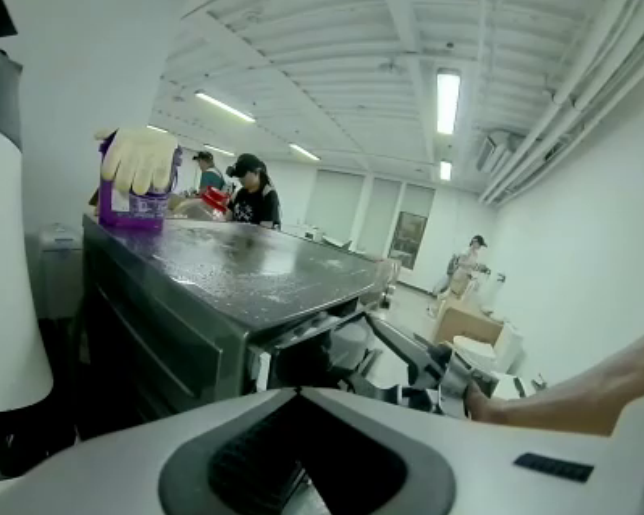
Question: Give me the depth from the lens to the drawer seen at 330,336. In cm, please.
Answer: Depth: 24.0 centimeters.

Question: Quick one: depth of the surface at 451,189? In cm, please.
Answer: It's about 450.6 centimeters away.

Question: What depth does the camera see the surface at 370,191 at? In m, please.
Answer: Looks like 4.763 meters.

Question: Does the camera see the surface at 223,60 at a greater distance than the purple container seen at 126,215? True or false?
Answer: True.

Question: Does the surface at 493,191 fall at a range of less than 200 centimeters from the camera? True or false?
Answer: False.

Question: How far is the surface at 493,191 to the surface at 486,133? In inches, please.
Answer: Around 59.1 inches, point to point.

